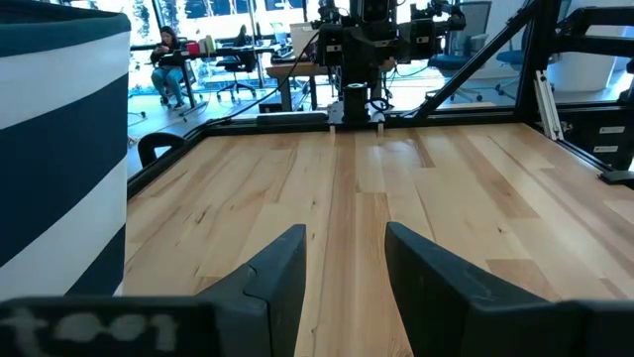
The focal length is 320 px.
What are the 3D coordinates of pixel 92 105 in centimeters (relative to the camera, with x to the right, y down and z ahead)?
(-13.9, -4.7, 19.5)

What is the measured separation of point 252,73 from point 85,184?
453.7 cm

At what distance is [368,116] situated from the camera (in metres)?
0.73

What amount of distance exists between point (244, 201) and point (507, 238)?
0.35 metres

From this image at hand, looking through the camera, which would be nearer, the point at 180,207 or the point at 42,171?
the point at 42,171

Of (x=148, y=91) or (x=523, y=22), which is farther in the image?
(x=148, y=91)

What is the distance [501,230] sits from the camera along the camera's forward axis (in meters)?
0.37

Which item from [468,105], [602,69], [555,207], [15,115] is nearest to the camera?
[15,115]

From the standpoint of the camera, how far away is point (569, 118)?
0.67m

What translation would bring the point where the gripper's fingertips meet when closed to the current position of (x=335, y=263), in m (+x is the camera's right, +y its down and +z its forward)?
(0.007, 0.068, 0.233)

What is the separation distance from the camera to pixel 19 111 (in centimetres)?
14.1

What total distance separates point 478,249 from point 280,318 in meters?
0.33

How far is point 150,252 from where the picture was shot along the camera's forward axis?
38.5 cm

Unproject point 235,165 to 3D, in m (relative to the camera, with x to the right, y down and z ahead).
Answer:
(-0.159, -0.031, 0.608)

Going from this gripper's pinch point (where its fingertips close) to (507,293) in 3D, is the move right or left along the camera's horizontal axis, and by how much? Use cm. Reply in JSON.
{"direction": "right", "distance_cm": 2.6}

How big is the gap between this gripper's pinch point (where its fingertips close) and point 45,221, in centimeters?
17.8

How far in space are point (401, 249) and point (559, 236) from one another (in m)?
0.36

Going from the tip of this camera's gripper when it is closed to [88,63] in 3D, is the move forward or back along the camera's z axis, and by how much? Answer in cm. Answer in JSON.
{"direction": "forward", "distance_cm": 7.1}

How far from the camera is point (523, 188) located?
1.465 ft

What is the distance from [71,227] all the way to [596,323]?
255mm

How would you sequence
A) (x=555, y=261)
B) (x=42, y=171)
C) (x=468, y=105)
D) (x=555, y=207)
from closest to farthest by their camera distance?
(x=42, y=171) → (x=555, y=261) → (x=555, y=207) → (x=468, y=105)

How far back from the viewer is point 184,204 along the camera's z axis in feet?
1.58

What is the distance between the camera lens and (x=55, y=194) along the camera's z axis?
0.18m

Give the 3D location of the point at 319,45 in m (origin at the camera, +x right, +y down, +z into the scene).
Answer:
(0.001, -0.223, 0.524)

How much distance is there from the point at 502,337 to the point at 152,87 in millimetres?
5345

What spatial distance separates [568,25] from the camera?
636 millimetres

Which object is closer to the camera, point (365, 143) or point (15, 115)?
point (15, 115)
